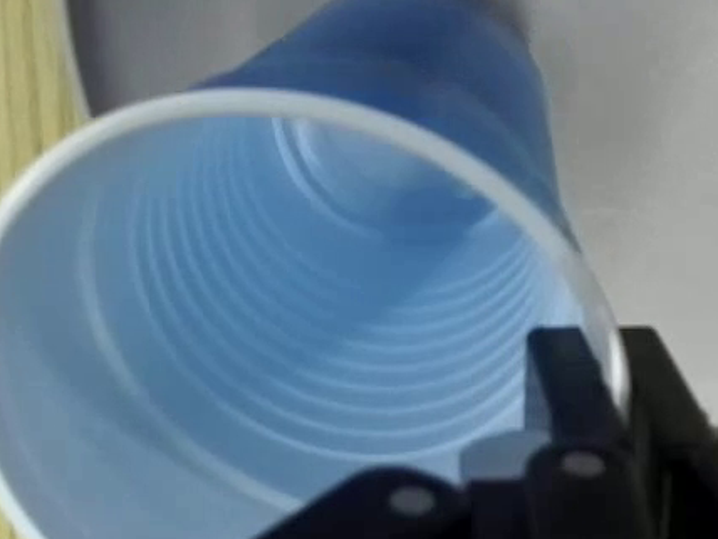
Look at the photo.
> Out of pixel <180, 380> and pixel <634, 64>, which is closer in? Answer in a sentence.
Checking pixel <180, 380> against pixel <634, 64>, the one with less depth is pixel <180, 380>.
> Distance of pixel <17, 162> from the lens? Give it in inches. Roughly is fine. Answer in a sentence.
The image puts pixel <17, 162> at a depth of 12in.
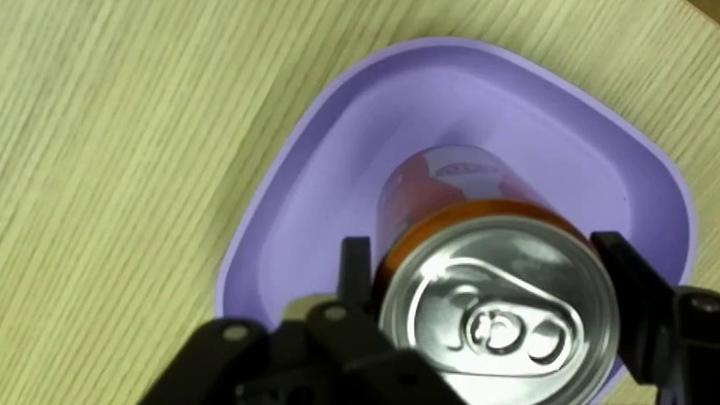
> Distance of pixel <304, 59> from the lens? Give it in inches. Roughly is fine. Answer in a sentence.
The image puts pixel <304, 59> at a depth of 10in.
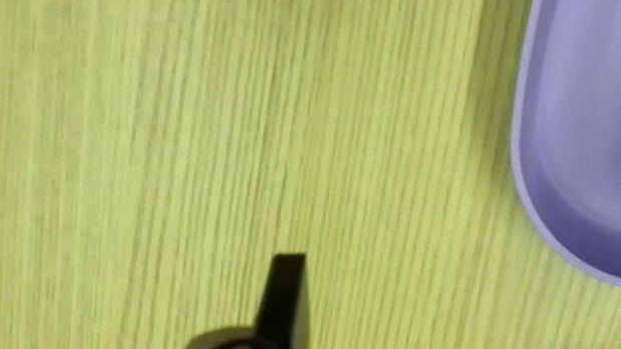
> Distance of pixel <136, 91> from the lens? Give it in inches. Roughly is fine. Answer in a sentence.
The image puts pixel <136, 91> at a depth of 12in.
